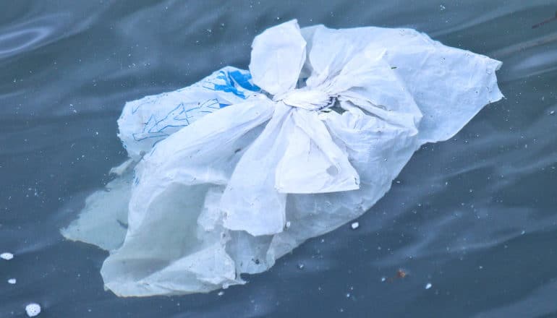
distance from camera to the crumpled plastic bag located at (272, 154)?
about 32.8 inches
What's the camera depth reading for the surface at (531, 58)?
about 37.5 inches
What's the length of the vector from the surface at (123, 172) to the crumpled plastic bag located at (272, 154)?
about 6.9 inches
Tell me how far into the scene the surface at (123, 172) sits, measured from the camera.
about 36.5 inches
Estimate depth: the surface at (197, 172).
about 32.7 inches
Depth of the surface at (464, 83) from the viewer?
about 34.3 inches
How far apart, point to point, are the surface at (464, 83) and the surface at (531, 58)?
about 4.7 inches
